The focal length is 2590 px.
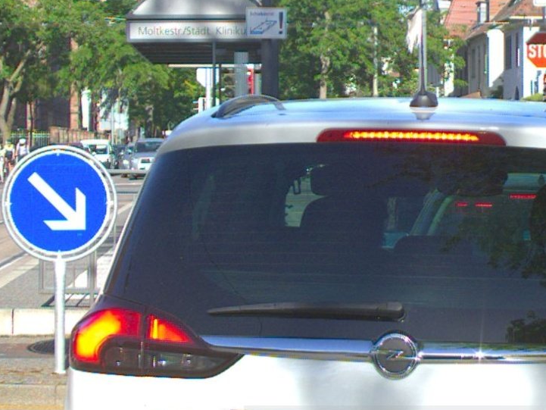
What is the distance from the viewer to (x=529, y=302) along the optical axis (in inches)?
235

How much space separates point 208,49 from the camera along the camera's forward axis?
35517mm

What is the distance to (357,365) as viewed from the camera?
5972 millimetres

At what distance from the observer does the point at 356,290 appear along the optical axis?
594 centimetres

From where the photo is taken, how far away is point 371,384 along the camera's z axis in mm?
5948

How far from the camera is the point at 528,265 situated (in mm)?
5954
